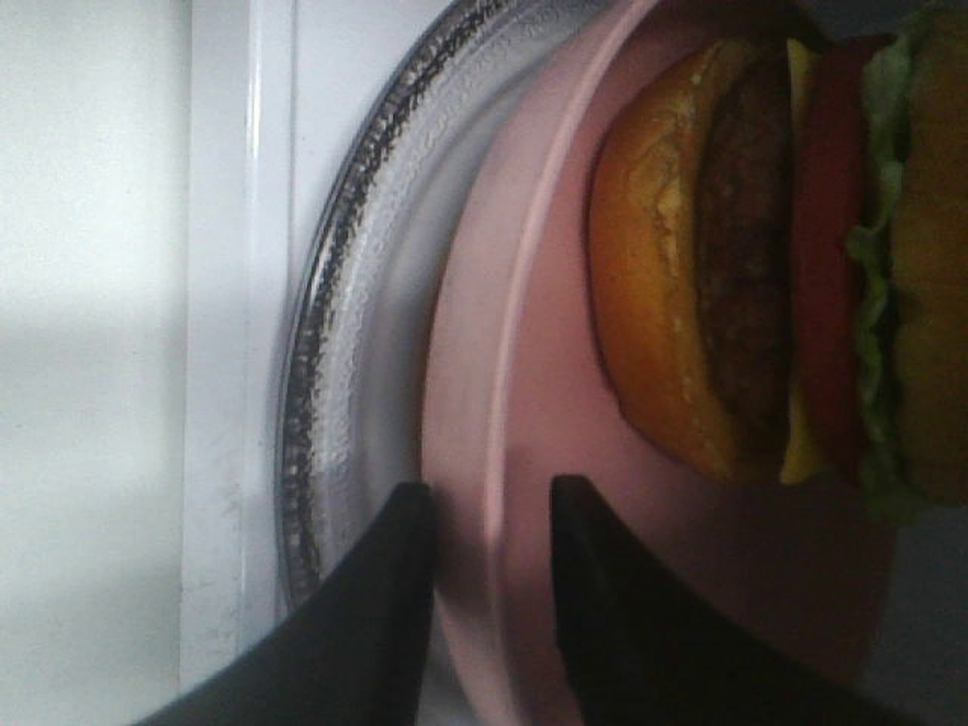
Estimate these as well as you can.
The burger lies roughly 9cm from the fingertips.
